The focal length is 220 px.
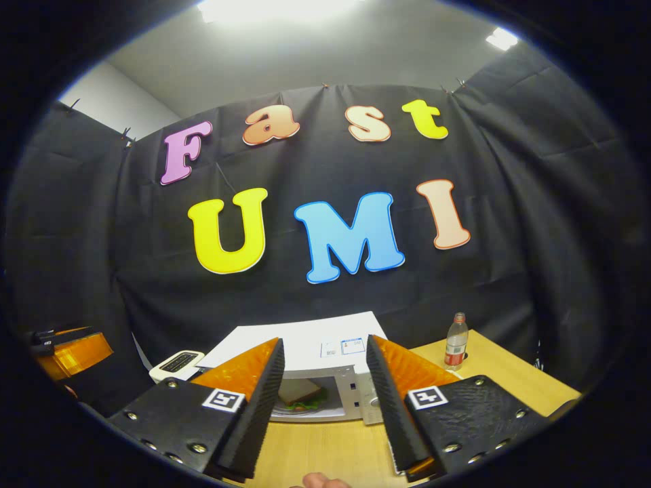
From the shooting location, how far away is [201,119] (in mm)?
727

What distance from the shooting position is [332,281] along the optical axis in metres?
0.729

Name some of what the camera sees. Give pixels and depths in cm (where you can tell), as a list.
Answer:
- toaster (178, 364)
- sandwich (299, 394): 41.1 cm
- bottle (456, 341): 45.9 cm
- microwave (301, 349): 41.0 cm

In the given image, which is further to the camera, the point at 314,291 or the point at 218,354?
the point at 314,291

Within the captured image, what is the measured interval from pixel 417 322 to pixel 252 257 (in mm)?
648

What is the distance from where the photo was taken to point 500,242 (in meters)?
0.681

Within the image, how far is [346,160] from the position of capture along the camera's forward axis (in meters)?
0.744

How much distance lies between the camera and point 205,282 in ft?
2.276

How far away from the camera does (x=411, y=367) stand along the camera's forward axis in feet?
0.298

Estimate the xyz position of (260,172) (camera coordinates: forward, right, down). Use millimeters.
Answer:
(724, -237, -296)

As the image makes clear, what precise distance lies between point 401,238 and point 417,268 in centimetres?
13.9

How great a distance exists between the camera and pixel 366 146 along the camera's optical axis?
75.2 centimetres

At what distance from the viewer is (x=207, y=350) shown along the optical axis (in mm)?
676

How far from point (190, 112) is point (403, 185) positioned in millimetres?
2319

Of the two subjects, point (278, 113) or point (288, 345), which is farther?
point (278, 113)

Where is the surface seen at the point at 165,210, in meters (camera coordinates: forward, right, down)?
(0.697, -0.656, -0.160)

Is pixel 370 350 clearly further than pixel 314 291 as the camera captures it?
No

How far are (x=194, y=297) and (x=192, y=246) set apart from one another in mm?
222
